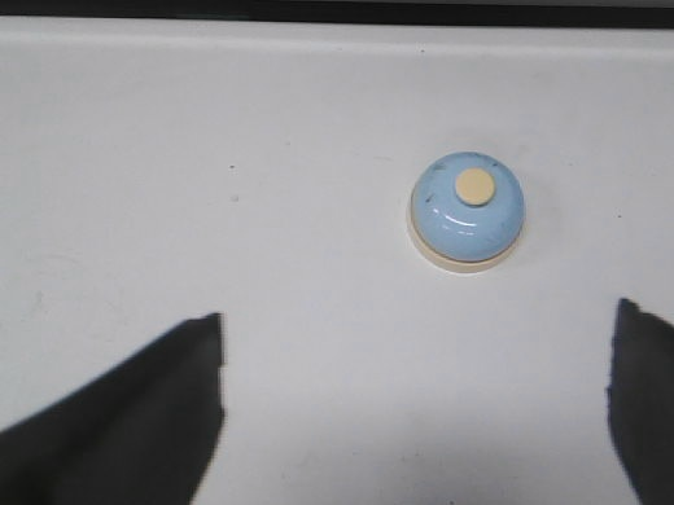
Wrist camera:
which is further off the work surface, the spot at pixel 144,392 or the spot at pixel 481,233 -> the spot at pixel 144,392
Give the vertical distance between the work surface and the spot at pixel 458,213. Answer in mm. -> 34 millimeters
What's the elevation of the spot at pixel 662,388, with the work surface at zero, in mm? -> 231 millimeters
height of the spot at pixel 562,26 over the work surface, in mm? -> 0 millimeters
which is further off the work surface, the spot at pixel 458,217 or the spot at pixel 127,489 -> the spot at pixel 127,489
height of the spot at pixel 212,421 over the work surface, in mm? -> 219 millimeters
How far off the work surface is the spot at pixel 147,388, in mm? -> 237 millimeters
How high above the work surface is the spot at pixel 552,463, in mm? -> 0 millimeters
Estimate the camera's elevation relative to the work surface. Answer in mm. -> 324 millimeters
